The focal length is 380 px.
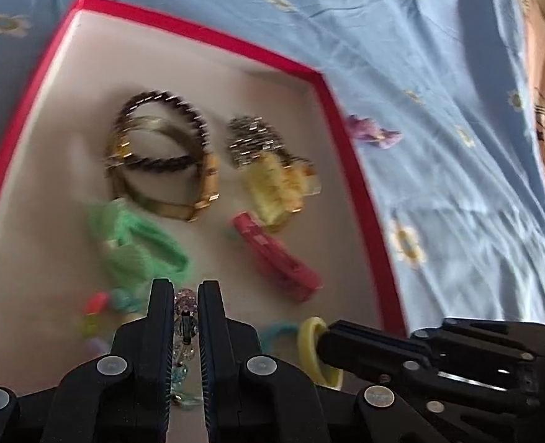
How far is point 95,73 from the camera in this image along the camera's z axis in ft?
0.70

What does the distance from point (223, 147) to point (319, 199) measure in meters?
0.07

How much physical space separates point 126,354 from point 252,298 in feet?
0.36

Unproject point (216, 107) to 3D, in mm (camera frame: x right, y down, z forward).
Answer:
(-37, -80, 256)

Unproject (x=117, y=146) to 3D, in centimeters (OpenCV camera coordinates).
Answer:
(-7.8, -3.8, 18.0)

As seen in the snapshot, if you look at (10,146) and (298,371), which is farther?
(10,146)

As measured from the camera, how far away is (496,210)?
0.44 metres

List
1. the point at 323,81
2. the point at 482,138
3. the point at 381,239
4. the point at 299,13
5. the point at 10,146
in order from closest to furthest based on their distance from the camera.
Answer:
the point at 10,146, the point at 381,239, the point at 323,81, the point at 299,13, the point at 482,138

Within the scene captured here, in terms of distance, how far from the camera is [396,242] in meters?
0.29

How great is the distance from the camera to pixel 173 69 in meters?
0.25

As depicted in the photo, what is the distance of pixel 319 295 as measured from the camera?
0.22 m

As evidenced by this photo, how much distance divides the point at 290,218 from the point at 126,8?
0.19 m

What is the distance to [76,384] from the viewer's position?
68 millimetres

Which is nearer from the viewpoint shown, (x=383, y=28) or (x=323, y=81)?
(x=323, y=81)

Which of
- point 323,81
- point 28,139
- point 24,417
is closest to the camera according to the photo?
point 24,417

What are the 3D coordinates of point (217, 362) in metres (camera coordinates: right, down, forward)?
(-0.012, 0.033, 0.084)

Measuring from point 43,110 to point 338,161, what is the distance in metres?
0.20

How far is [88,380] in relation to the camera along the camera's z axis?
2.76 inches

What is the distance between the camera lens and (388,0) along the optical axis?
52.8cm

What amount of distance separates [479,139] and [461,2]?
0.29 m

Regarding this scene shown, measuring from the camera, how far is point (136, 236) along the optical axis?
166 mm

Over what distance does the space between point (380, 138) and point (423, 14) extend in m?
0.41

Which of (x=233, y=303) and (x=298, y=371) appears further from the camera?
(x=233, y=303)
